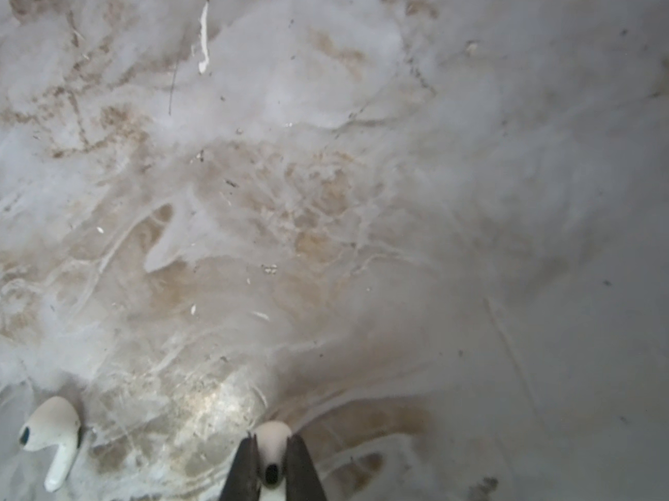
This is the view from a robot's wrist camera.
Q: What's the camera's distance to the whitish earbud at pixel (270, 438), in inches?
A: About 3.9 inches.
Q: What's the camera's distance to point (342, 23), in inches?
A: About 3.9 inches.
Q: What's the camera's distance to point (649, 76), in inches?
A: About 3.9 inches.
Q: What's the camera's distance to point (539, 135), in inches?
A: About 3.9 inches.
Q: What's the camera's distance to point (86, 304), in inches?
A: About 4.1 inches.
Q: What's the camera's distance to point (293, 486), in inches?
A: About 2.8 inches.
